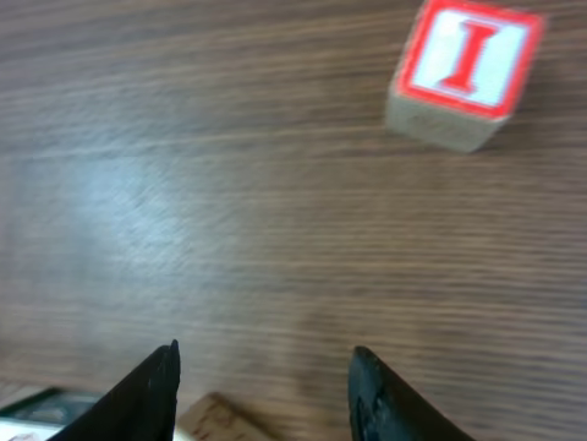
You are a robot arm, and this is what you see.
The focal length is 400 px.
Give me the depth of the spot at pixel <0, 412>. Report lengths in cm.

roughly 12.4 cm

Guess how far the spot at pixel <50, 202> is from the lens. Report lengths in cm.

roughly 16.0 cm

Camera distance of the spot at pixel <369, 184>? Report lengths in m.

roughly 0.140 m

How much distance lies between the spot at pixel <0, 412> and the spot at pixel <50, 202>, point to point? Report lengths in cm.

roughly 8.0 cm

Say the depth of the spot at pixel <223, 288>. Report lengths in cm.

roughly 14.4 cm

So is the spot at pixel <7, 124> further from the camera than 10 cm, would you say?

yep

